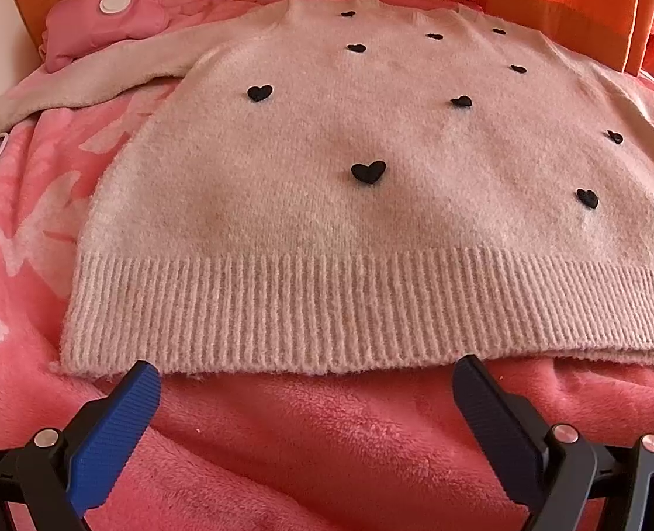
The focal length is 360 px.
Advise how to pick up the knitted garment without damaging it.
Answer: Grip gently, avoid snagging the knit
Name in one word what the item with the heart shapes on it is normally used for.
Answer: Wearing
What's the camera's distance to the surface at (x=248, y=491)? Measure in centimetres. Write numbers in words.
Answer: thirteen centimetres
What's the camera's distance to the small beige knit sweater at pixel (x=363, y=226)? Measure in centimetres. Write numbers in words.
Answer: nineteen centimetres
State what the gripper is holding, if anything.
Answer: Nothing
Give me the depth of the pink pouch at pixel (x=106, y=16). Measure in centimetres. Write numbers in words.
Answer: thirty-seven centimetres
